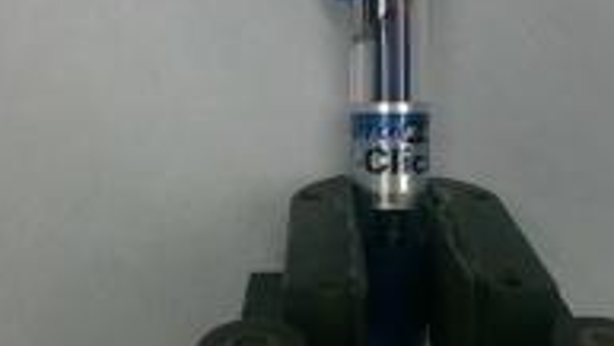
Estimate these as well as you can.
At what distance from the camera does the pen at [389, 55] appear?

about 0.088 m

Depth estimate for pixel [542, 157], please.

about 0.115 m

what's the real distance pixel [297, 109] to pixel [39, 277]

about 0.050 m

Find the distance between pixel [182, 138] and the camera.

about 0.112 m

